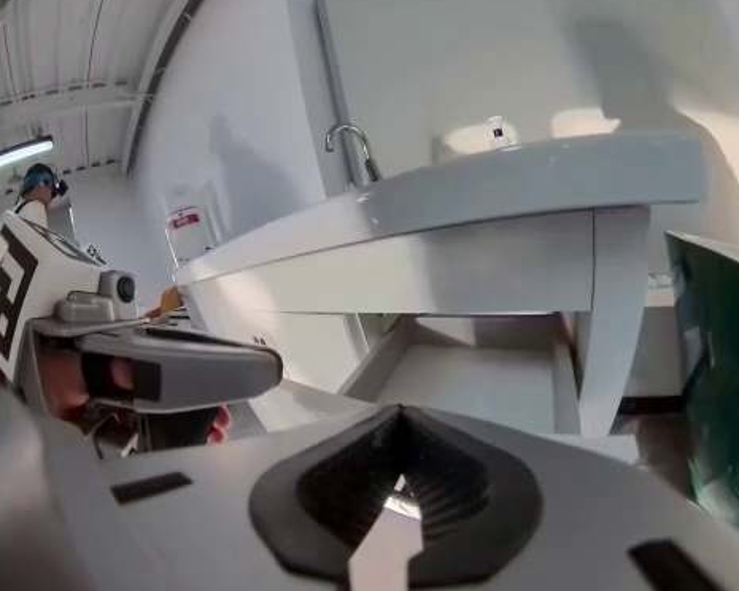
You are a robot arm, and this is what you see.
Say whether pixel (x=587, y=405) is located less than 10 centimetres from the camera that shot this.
no
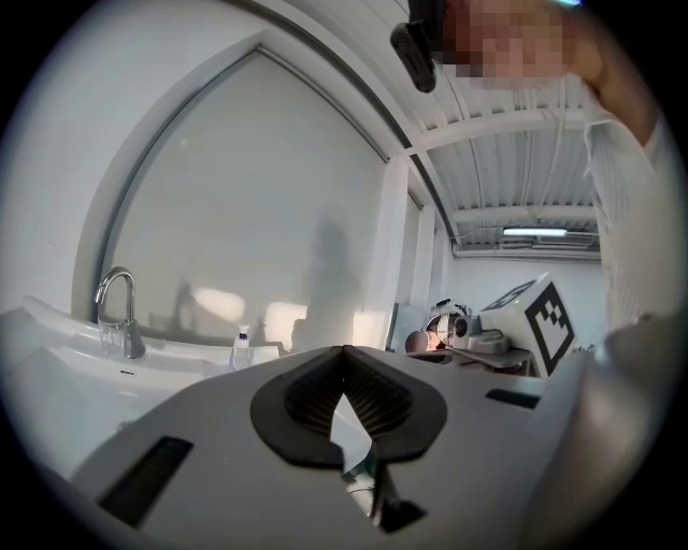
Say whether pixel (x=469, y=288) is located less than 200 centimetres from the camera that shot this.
no
